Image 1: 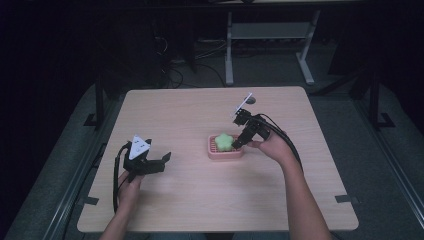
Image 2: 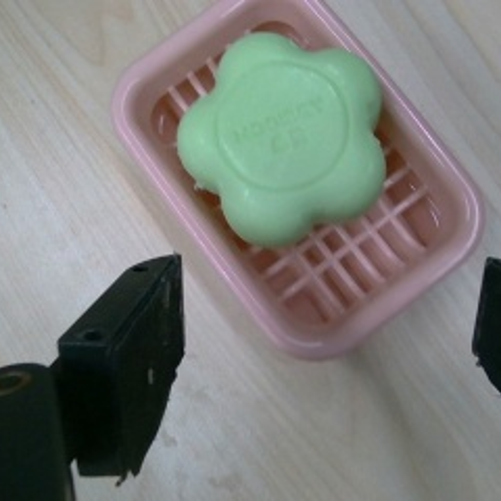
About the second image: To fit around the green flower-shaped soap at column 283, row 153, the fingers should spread 59mm.
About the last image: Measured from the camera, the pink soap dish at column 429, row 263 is 146mm away.
